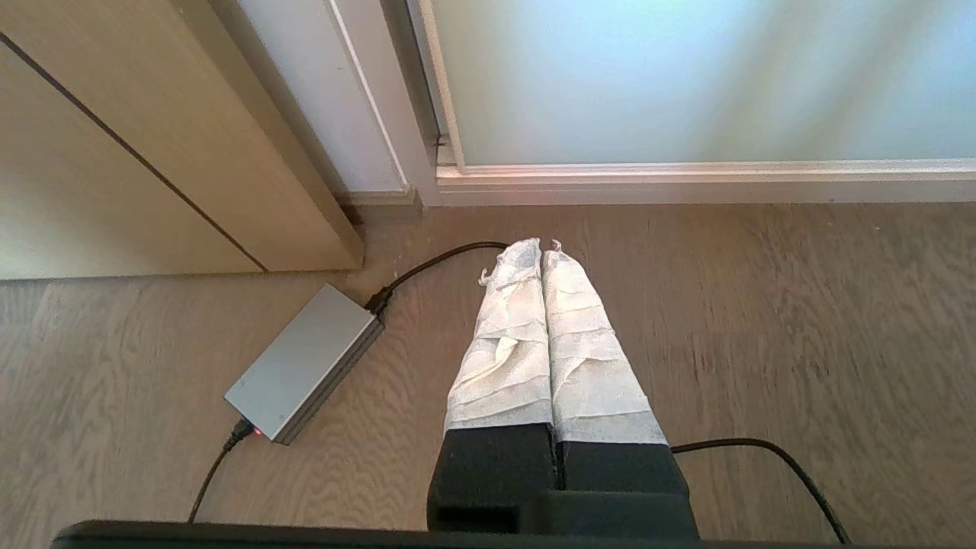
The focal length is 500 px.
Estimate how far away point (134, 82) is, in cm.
44.2
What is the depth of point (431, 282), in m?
0.816
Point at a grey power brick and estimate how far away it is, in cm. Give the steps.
Position in the image: (305, 363)
Edge pixels: (252, 425), (357, 304)
Span in pixels = √((357 − 252)² + (425 − 304)²) = 160 px
Physical span ≈ 22.0 cm
Distance from the camera = focal length × physical span / span in pixels = 500 × 22.0 / 160 = 68.8 cm
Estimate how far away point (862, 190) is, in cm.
78.6
